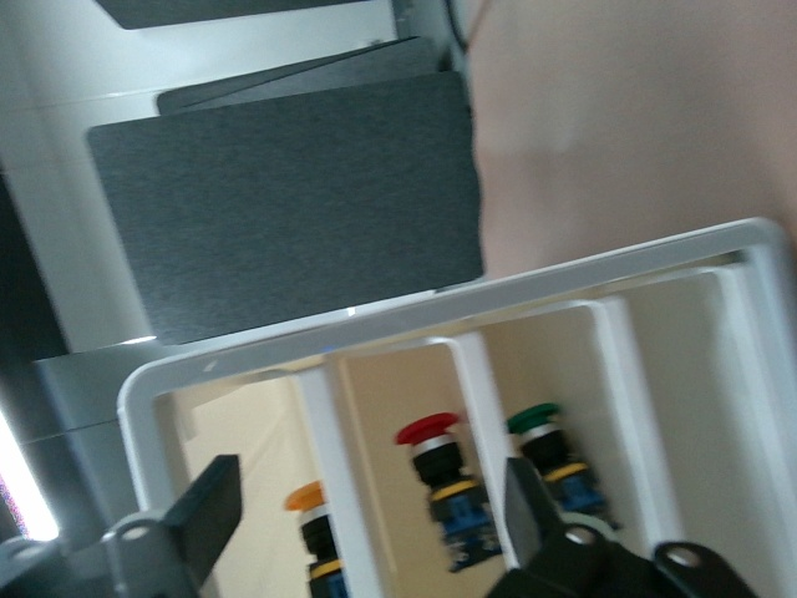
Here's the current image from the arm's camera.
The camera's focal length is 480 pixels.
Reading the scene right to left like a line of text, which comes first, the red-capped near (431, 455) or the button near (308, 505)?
the red-capped

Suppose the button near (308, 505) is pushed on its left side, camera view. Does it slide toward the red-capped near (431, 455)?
yes

